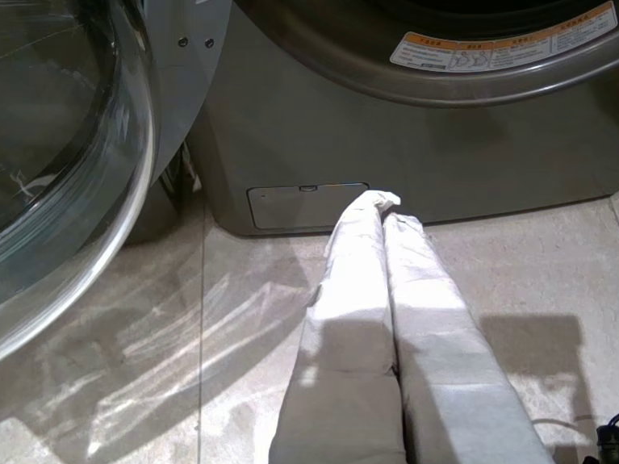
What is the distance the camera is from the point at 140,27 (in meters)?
0.301

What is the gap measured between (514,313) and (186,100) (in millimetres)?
541

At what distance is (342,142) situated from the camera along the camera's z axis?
598 millimetres

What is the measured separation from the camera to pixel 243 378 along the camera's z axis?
27.44 inches

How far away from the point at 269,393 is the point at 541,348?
376mm

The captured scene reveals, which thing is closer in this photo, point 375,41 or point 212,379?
point 375,41

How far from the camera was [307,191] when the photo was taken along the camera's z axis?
2.221ft

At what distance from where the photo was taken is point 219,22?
14.96 inches

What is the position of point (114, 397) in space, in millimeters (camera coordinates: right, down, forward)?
(-257, 218, 693)

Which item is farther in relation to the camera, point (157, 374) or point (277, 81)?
point (157, 374)

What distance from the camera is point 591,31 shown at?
20.37 inches

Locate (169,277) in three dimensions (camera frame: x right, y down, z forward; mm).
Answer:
(-202, 67, 769)

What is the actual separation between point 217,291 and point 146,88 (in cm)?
48.3

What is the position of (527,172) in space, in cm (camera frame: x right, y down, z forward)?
(28.5, -7.8, 67.6)

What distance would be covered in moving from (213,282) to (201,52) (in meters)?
0.431

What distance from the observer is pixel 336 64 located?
1.678 feet

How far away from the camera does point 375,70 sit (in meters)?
0.526

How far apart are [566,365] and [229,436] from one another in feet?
1.501

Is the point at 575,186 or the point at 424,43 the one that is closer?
the point at 424,43

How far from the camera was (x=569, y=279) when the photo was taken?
0.745 meters

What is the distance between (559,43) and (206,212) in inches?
20.90
